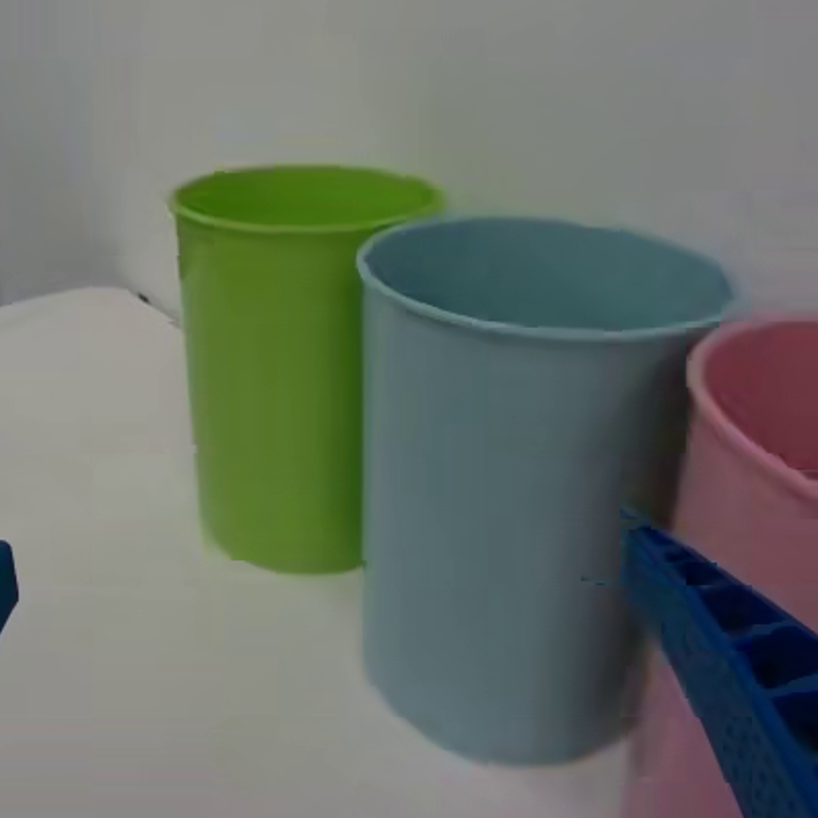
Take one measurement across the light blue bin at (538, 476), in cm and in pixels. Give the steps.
Real size ~ 26.7 cm
Edges: (547, 221), (547, 765)
Size in the image = 765 - 221 = 544 px
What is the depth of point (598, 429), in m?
0.306
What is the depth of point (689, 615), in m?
0.117
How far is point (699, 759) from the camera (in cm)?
25.1
